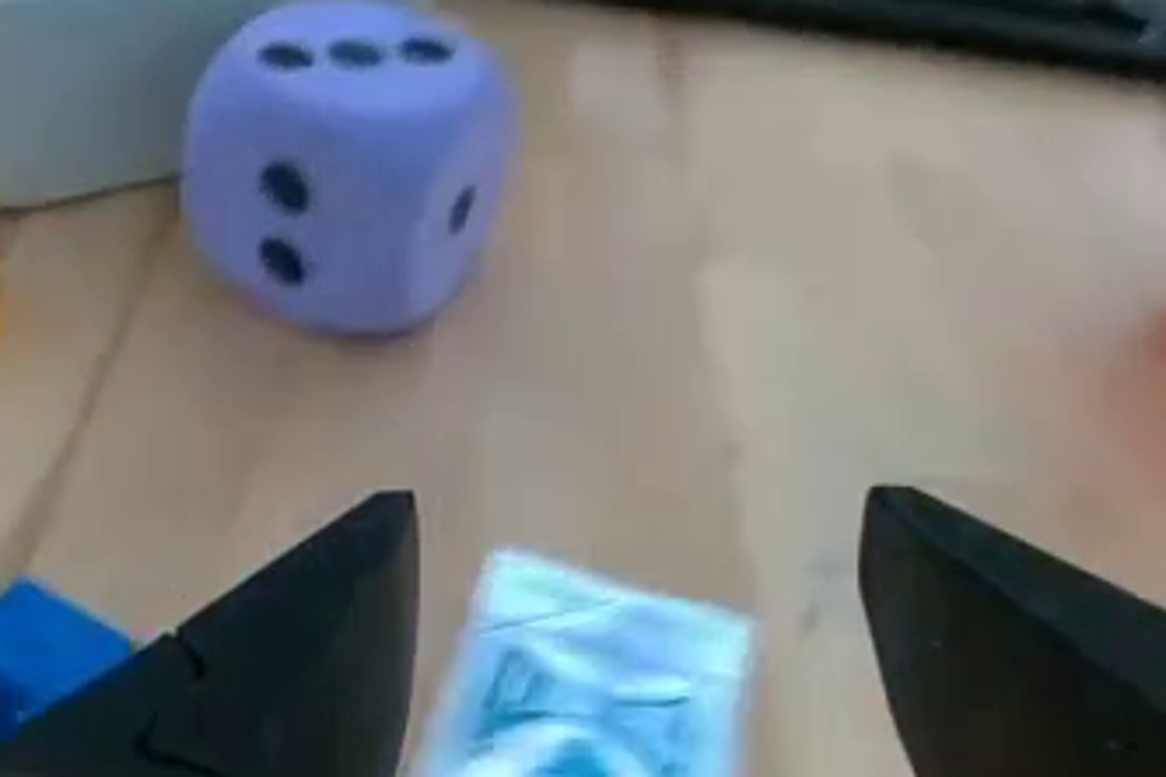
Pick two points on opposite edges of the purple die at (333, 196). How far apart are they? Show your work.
Physical size ≈ 10.4 cm
Opposite edges: (305, 322), (377, 1)
Size in pixels = √((377 − 305)² + (322 − 1)²) = 329 px
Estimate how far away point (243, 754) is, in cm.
6.0
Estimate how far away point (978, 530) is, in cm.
9.3
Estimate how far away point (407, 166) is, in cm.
32.2
